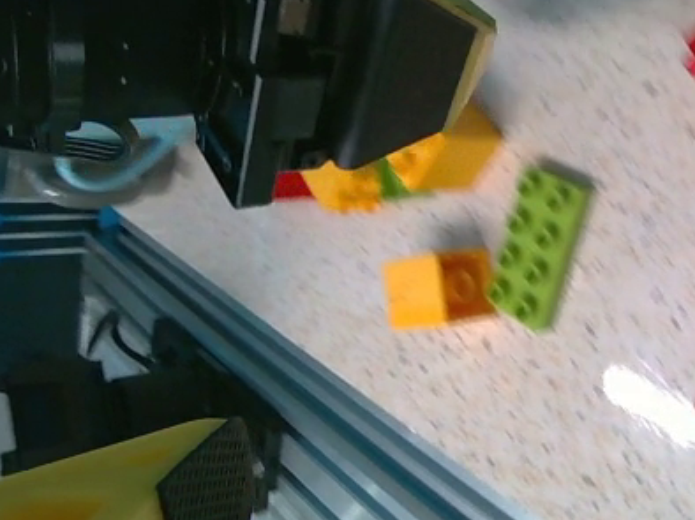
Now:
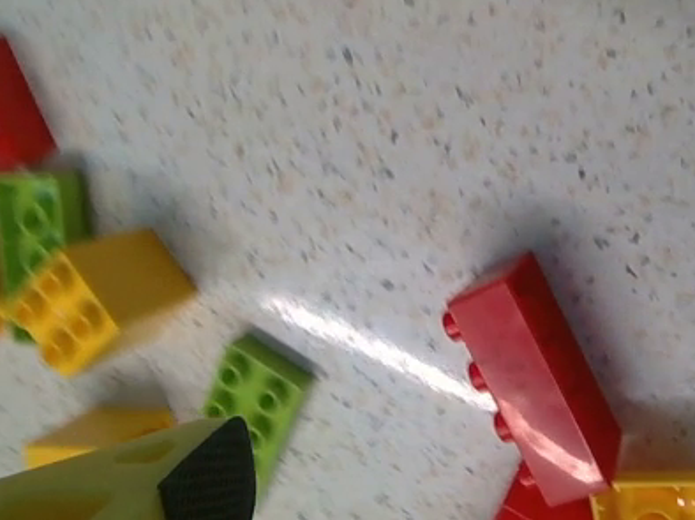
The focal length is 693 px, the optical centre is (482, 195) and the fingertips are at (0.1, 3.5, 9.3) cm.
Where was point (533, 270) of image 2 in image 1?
out of view
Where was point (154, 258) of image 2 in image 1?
[475, 126]
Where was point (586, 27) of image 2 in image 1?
out of view
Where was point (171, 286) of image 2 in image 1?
[487, 143]
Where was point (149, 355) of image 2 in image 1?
[471, 205]
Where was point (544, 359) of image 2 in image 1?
out of view
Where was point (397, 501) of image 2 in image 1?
[671, 296]
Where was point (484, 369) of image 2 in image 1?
out of view
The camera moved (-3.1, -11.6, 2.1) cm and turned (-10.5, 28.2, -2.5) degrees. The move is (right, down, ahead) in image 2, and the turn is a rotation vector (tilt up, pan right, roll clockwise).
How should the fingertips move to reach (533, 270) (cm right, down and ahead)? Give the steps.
Same point in image 1: out of view, so can't triangulate
Depth ≈ 20.2 cm
Right of the camera = (x - centre x) * depth / focal length = (533 - 482) * 20.2 / 693 = 1.5 cm
Down from the camera = (y - centre y) * depth / focal length = (270 - 195) * 20.2 / 693 = 2.2 cm
Offset = (right, down, depth) - fingertips = (1.5, 2.2, 20.2) - (0.1, 3.5, 9.3) = (1.4, -1.3, 10.9) cm
Between the fingers? no
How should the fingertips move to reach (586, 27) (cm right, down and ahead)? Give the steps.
Same point in image 1: out of view, so can't triangulate
Depth ≈ 19.6 cm
Right of the camera = (x - centre x) * depth / focal length = (586 - 482) * 19.6 / 693 = 2.9 cm
Down from the camera = (y - centre y) * depth / focal length = (27 - 195) * 19.6 / 693 = -4.8 cm
Offset = (right, down, depth) - fingertips = (2.9, -4.8, 19.6) - (0.1, 3.5, 9.3) = (2.8, -8.3, 10.3) cm
Between the fingers? no
